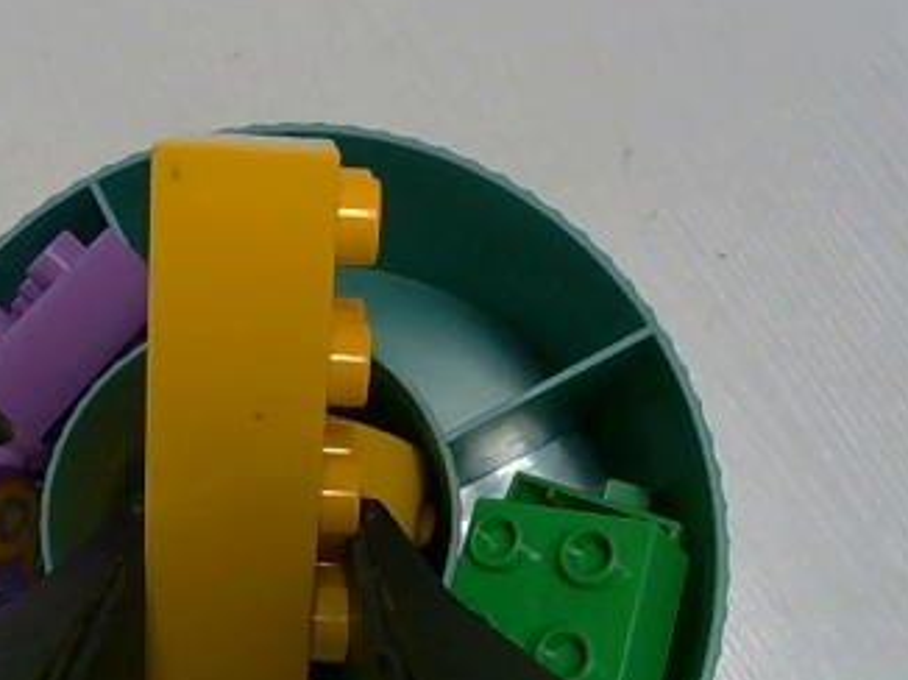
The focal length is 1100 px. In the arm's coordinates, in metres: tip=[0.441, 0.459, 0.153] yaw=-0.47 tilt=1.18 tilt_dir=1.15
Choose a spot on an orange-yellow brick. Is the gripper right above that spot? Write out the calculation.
Orange-yellow brick: at (232, 416)
Going straight down, the gripper lands at: (255, 525)
Offset right in the image ≈ 0.003 m
Offset up in the image ≈ 0.006 m
Image right, in the arm's axes = (cos(yaw), sin(yaw)) = (cos(-0.47), sin(-0.47)) = (0.892, -0.453)
Image up, in the arm's axes = (-sin(yaw), cos(yaw)) = (0.453, 0.892)
Move = offset right · image right + offset up · image up = 0.003 · (0.892, -0.453) + 0.006 · (0.453, 0.892) = (0.005, 0.004) m
New position = tip + move = (0.441, 0.459) + (0.005, 0.004) = (0.446, 0.463) m
Length of the move = √(0.005² + 0.004²) = 0.006 m
Lined up (within 0.02 m)? 0.006 < 0.02, so yes
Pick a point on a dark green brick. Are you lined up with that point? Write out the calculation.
Dark green brick: at (580, 583)
Going straight down, the gripper lands at: (255, 525)
Offset right in the image ≈ 0.047 m
Offset up in the image ≈ -0.006 m
Image right, in the arm's axes = (cos(yaw), sin(yaw)) = (cos(-0.47), sin(-0.47)) = (0.892, -0.453)
Image up, in the arm's axes = (-sin(yaw), cos(yaw)) = (0.453, 0.892)
Move = offset right · image right + offset up · image up = 0.047 · (0.892, -0.453) + (-0.006) · (0.453, 0.892) = (0.039, -0.027) m
New position = tip + move = (0.441, 0.459) + (0.039, -0.027) = (0.480, 0.432) m
Length of the move = √(0.039² + (-0.027)²) = 0.047 m
Lined up (within 0.02 m)? 0.047 ≥ 0.02, so no
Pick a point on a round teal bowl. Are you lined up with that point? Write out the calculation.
Round teal bowl: at (527, 277)
Going straight down, the gripper lands at: (255, 525)
Offset right in the image ≈ 0.045 m
Offset up in the image ≈ 0.058 m
Image right, in the arm's axes = (cos(yaw), sin(yaw)) = (cos(-0.47), sin(-0.47)) = (0.892, -0.453)
Image up, in the arm's axes = (-sin(yaw), cos(yaw)) = (0.453, 0.892)
Move = offset right · image right + offset up · image up = 0.045 · (0.892, -0.453) + 0.058 · (0.453, 0.892) = (0.066, 0.031) m
New position = tip + move = (0.441, 0.459) + (0.066, 0.031) = (0.507, 0.490) m
Length of the move = √(0.066² + 0.031²) = 0.073 m
Lined up (within 0.02 m)? 0.073 ≥ 0.02, so no
